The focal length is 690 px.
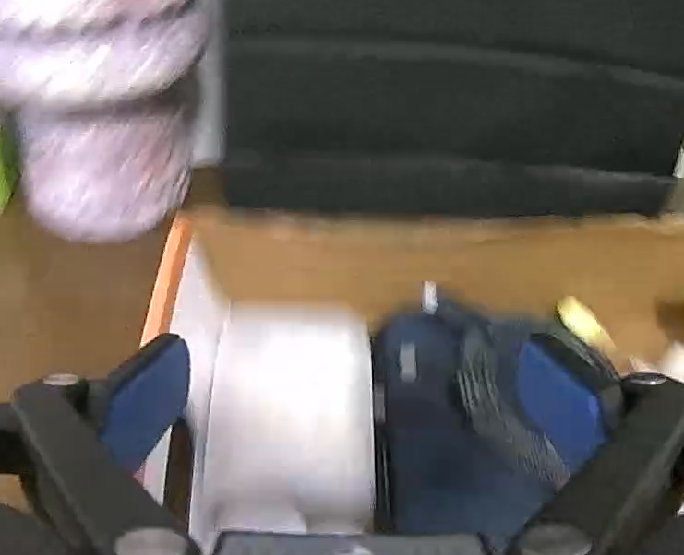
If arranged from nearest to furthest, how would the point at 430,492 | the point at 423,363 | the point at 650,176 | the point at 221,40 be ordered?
1. the point at 430,492
2. the point at 423,363
3. the point at 221,40
4. the point at 650,176

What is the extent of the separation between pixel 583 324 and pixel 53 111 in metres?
0.296

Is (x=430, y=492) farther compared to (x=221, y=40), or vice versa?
(x=221, y=40)

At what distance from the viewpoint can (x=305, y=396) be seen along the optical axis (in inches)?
10.61

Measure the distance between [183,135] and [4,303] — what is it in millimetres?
147

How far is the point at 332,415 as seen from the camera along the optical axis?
26.6cm

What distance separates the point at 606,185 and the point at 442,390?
0.165 m

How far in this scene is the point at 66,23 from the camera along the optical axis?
0.975ft

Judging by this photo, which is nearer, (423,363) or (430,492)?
(430,492)

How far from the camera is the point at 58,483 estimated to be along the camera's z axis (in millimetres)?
73

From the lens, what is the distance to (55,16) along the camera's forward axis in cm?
29.4

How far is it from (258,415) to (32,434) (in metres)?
0.183

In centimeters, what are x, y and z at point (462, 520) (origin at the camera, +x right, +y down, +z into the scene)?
(4.2, 8.9, 23.8)

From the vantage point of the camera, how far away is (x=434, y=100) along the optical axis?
1.114 ft

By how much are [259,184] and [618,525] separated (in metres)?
0.323

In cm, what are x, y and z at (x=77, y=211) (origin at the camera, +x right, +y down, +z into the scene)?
(-15.6, -3.5, 38.4)

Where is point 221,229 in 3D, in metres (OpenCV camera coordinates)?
(-0.053, -0.021, 0.301)

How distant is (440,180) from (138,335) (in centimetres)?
17.9

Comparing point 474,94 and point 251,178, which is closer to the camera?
point 474,94

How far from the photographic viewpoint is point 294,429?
0.853ft

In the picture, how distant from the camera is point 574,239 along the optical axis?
12.20 inches

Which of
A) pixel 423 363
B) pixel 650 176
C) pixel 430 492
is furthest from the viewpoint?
pixel 650 176

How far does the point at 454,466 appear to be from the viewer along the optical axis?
255 millimetres
